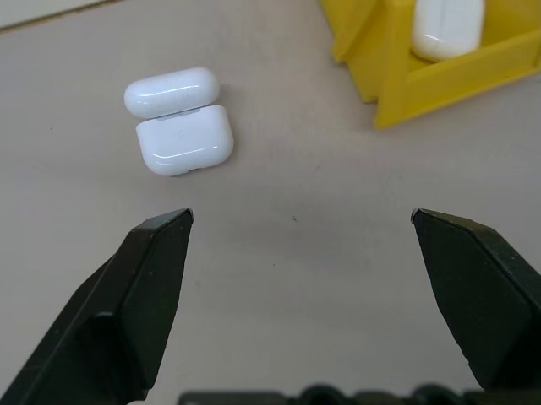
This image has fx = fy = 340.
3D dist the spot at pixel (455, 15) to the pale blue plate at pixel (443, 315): pale blue plate not visible
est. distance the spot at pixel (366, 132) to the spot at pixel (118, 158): 0.14 m
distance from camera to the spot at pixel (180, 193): 0.17 m
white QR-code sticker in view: nope
